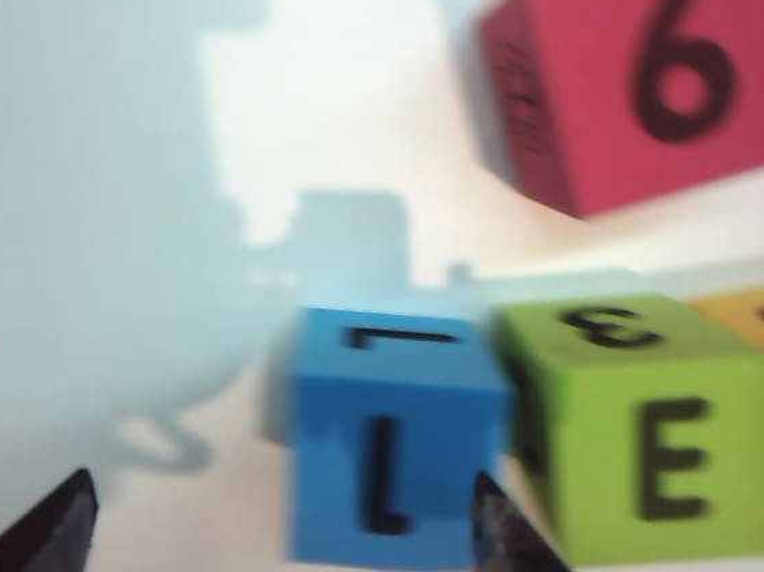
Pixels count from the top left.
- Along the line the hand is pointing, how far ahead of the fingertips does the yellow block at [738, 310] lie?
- Approximately 0.08 metres.
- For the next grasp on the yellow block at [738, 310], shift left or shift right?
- The yellow block at [738, 310]? right.
